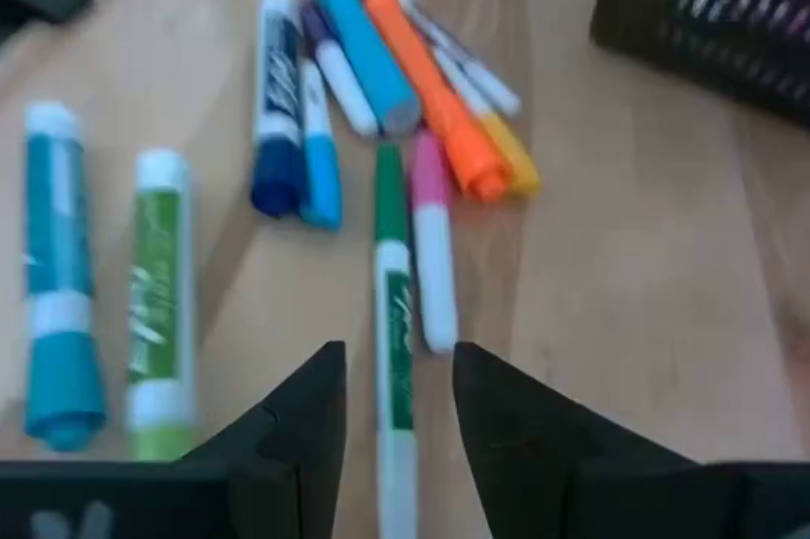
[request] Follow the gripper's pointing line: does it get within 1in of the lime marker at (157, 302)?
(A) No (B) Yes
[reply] (A) No
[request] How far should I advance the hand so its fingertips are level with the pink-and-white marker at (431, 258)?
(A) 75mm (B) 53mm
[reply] (B) 53mm
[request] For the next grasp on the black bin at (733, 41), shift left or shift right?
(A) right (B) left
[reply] (A) right
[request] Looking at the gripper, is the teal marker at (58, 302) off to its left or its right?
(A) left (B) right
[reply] (A) left
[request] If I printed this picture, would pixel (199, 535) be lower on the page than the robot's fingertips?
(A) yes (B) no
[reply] (A) yes
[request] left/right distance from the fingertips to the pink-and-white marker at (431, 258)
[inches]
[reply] 0.5in right
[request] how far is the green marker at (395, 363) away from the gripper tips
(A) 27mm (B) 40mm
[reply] (A) 27mm
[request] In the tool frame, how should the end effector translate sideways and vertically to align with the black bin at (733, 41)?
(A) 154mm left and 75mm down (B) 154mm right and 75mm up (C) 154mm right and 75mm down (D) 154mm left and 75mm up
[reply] (B) 154mm right and 75mm up
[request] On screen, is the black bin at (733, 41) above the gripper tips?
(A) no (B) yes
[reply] (B) yes
